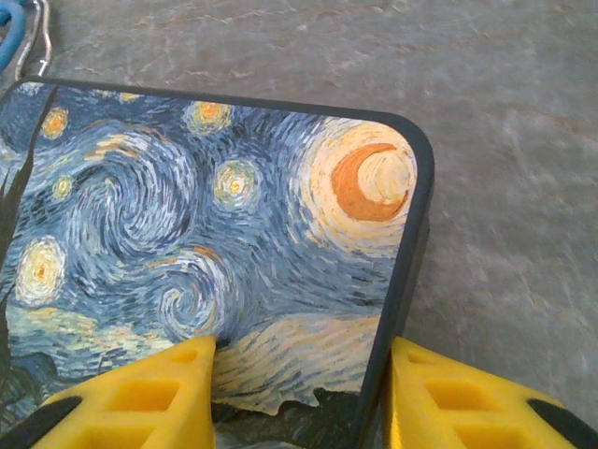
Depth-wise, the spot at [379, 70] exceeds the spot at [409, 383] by 10.5 centimetres.
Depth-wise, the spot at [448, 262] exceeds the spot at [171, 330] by 5.1 centimetres.
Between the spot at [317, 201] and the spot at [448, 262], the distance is 8.2 centimetres.
